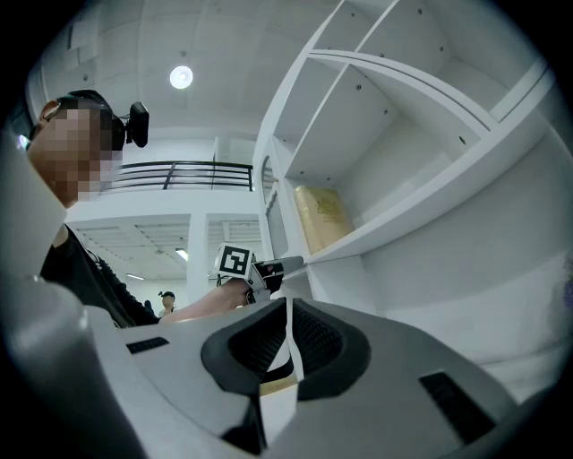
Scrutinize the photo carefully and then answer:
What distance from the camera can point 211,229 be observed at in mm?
2539

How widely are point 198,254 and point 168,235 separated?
1.82m

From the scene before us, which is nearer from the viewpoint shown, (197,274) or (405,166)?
(405,166)

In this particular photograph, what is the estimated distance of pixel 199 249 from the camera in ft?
5.17

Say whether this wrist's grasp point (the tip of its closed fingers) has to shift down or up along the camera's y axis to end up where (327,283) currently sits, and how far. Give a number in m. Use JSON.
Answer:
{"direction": "down", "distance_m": 0.090}

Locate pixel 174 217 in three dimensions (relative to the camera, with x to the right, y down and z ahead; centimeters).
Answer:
(-172.1, -21.9, 168.1)

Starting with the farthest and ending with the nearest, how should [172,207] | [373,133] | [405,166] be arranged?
[172,207], [373,133], [405,166]

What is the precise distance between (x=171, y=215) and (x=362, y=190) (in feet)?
7.64

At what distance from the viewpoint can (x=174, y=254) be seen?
3.11 metres

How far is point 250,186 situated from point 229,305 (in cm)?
262.3

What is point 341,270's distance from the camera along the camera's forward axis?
1.258 ft

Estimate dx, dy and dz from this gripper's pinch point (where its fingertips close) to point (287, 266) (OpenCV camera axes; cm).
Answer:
(0.8, 2.9, 20.2)

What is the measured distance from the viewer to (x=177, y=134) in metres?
2.53

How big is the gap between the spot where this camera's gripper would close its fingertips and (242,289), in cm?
19.0

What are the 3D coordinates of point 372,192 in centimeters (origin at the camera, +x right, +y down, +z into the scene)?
(29.1, -13.7, 41.1)

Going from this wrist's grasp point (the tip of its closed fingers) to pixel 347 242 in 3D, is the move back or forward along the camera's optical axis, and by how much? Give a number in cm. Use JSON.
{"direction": "forward", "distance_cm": 12.5}

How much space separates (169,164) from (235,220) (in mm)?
1996

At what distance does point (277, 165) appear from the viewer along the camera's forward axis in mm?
514

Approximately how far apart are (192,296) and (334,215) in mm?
1771

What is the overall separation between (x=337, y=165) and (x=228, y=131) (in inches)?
152.27

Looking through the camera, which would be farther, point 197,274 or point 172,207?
point 172,207

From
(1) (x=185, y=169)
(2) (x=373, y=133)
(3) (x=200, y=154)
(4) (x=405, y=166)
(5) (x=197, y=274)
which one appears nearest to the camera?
(4) (x=405, y=166)

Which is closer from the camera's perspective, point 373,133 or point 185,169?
point 373,133

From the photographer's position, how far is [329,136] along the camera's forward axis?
1.153 feet

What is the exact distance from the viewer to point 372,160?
391 millimetres

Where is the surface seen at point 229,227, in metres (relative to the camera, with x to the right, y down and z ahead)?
(-1.188, -0.093, 2.629)

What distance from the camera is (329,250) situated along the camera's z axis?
27.5 cm
